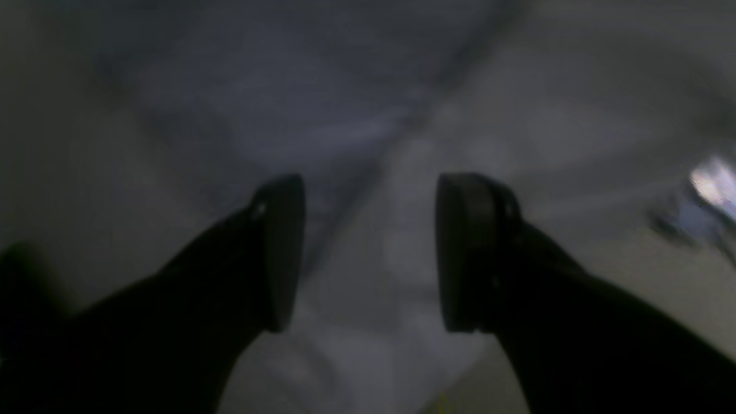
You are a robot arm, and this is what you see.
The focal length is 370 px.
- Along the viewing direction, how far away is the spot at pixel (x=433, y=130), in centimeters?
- The depth is 15.4 centimeters.
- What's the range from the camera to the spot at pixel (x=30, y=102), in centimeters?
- It's roughly 25.4 centimeters from the lens.
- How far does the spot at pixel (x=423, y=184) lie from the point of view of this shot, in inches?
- Maybe 6.2 inches.
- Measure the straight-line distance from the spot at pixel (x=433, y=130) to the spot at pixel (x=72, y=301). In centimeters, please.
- Somewhere around 27.4 centimeters.
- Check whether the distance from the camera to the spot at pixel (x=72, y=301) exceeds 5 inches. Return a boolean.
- true
